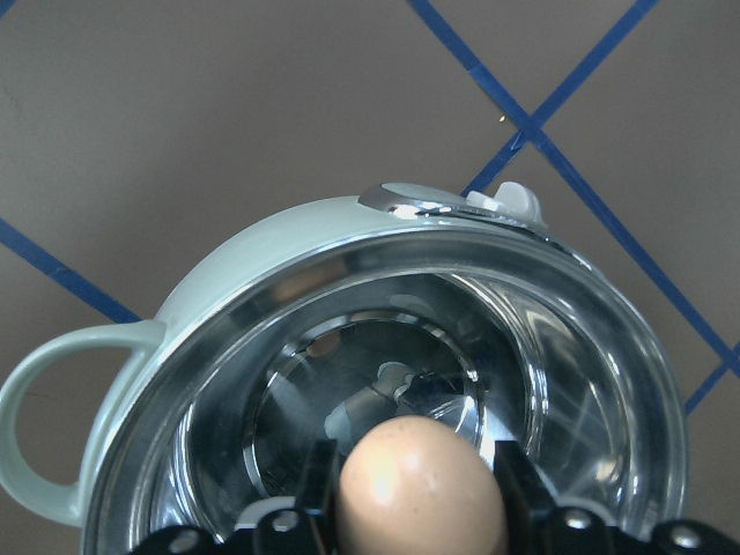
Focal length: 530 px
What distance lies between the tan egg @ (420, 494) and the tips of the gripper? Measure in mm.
35 millimeters

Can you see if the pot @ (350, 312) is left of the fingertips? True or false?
true

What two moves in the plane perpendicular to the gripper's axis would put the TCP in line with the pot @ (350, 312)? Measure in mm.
24 millimeters left, then 29 millimeters up

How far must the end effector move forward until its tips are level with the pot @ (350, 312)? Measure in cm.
11.3 centimeters

